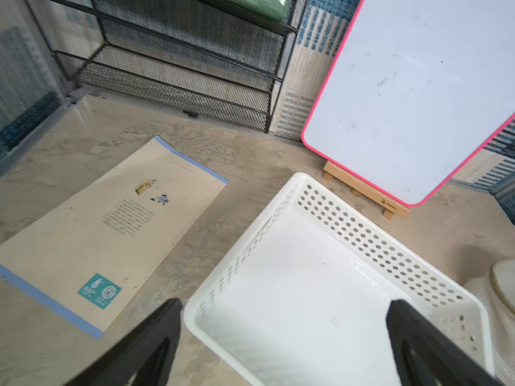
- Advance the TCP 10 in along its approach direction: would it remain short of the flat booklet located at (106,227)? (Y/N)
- N.
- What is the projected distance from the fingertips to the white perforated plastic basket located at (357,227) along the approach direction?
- Around 8.6 in.
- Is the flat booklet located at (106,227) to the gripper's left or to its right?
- Left.
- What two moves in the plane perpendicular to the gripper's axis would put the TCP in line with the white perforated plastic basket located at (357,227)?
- Right by 4.3 in, down by 4.7 in.
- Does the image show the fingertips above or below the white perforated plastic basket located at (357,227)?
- Below.
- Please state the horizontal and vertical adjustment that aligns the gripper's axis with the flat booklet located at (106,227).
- Left by 9.8 in, down by 3.6 in.
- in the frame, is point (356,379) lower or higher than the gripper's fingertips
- Lower.
